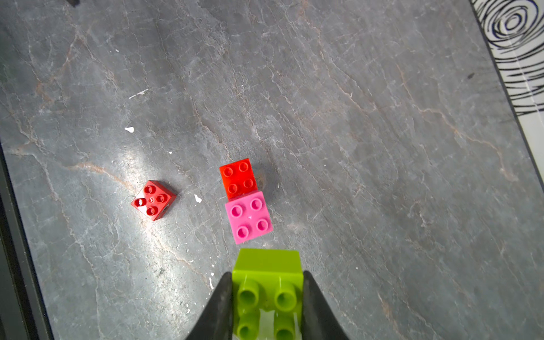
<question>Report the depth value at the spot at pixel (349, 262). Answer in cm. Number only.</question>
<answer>25.9</answer>
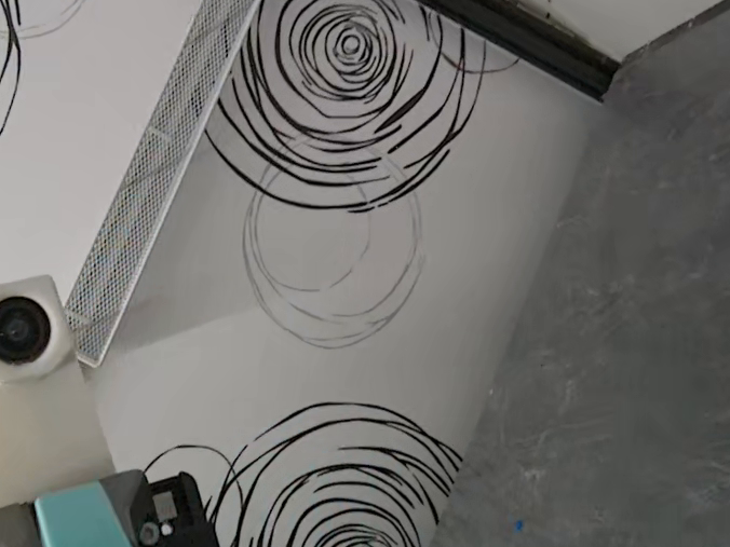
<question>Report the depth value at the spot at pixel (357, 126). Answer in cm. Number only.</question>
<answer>79.1</answer>
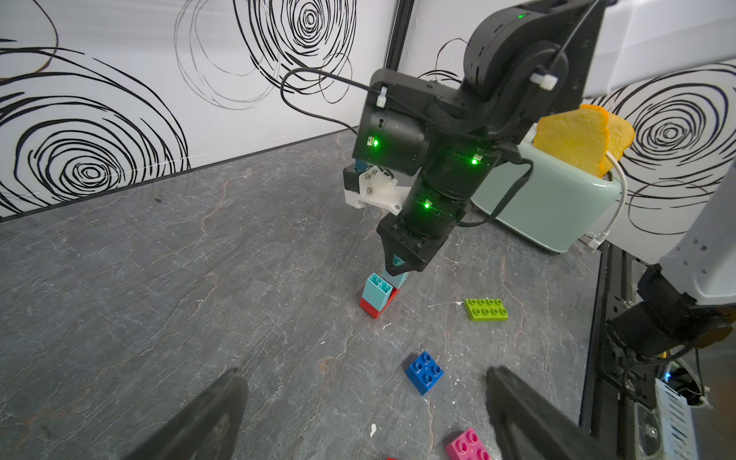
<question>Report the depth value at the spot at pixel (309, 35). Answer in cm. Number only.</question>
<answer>59.5</answer>
